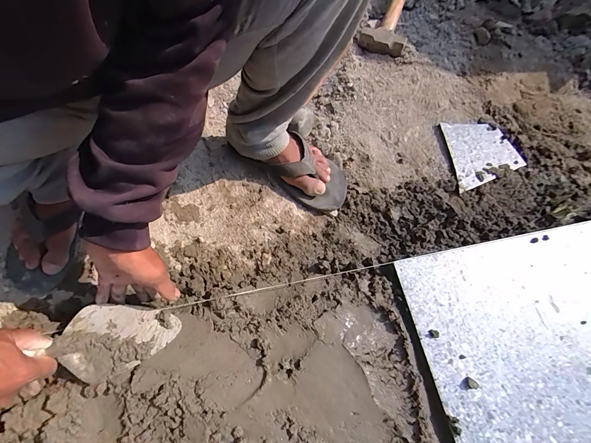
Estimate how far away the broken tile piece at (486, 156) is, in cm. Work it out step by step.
Edges: (440, 122), (461, 193)
Physical size ~ 14.1 cm
Apparent size = sqrt((461 - 440)**2 + (193 - 122)**2) = 74 px
Focal length ~ 310 px
Distance = focal length * physical size / apparent size = 310 * 14.1 / 74 = 59.1 cm
